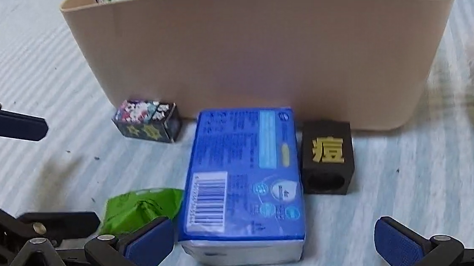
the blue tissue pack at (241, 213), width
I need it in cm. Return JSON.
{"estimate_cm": 6.4}

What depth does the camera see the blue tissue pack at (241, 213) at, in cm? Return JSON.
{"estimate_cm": 16.0}

